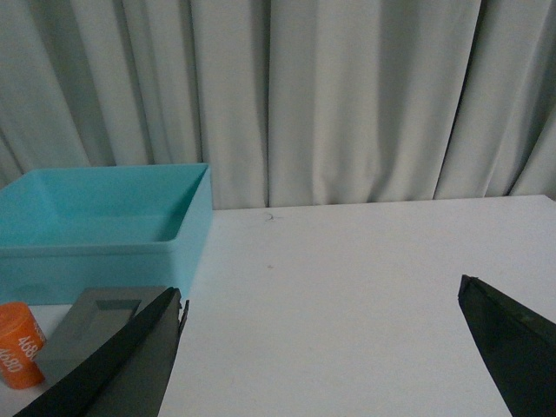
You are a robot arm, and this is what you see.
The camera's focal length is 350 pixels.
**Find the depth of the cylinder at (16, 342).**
334mm.

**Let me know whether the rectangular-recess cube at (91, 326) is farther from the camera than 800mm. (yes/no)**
No.

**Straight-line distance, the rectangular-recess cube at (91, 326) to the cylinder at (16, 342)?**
70mm.

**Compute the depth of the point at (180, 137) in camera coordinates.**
580mm.

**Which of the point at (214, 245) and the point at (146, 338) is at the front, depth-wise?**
The point at (146, 338).

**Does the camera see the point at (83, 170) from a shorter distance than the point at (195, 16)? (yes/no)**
No.

